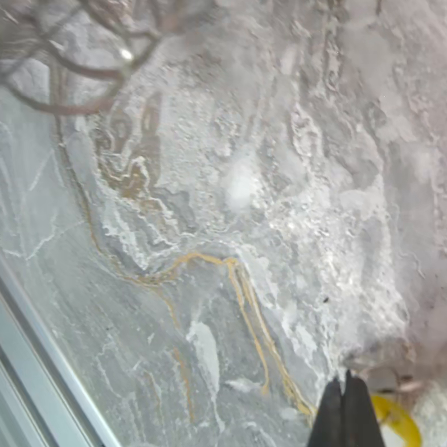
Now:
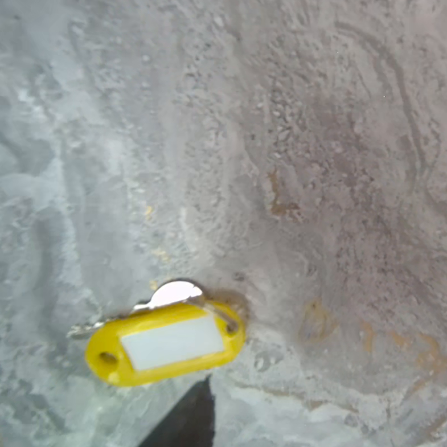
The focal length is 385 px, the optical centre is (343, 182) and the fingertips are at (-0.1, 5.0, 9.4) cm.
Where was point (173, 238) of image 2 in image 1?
out of view
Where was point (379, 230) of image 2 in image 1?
out of view
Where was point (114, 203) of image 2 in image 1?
[422, 209]
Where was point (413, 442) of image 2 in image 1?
out of view
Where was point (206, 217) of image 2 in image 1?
out of view
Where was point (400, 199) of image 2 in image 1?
out of view
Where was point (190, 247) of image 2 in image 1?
out of view
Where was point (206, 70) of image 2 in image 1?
out of view
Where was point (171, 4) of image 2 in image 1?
out of view
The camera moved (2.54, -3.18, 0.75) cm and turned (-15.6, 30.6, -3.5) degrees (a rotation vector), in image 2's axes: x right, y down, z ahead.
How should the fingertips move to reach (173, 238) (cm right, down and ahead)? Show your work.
In image 1: out of view, so can't triangulate
Depth by eye ≈ 11.6 cm
Right of the camera = (x − centre x) × depth ÷ focal length = (173 − 343) × 11.6 ÷ 385 = -5.1 cm
Down from the camera = (y − centre y) × depth ÷ focal length = (238 − 182) × 11.6 ÷ 385 = 1.7 cm
From the fingertips = (right, down, depth) − fingertips = (-5.1, 1.7, 11.6) − (-0.1, 5.0, 9.4) = (-5.0, -3.3, 2.2) cm
Is that point where the fingertips would close? no
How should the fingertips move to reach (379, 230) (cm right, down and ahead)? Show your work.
In image 1: out of view, so can't triangulate
Depth by eye ≈ 12.3 cm
Right of the camera = (x − centre x) × depth ÷ focal length = (379 − 343) × 12.3 ÷ 385 = 1.2 cm
Down from the camera = (y − centre y) × depth ÷ focal length = (230 − 182) × 12.3 ÷ 385 = 1.5 cm
From the fingertips = (right, down, depth) − fingertips = (1.2, 1.5, 12.3) − (-0.1, 5.0, 9.4) = (1.3, -3.5, 2.9) cm
Is that point where the fingertips would close? no
